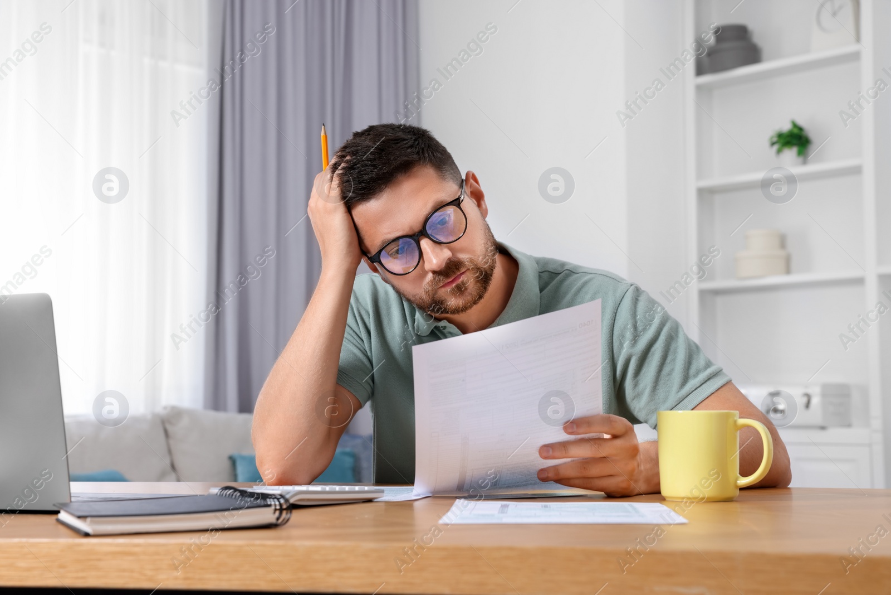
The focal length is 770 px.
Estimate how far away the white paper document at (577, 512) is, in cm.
69.9
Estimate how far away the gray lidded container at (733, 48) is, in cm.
331.4
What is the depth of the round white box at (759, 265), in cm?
314.1
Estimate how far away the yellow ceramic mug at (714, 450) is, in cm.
84.2
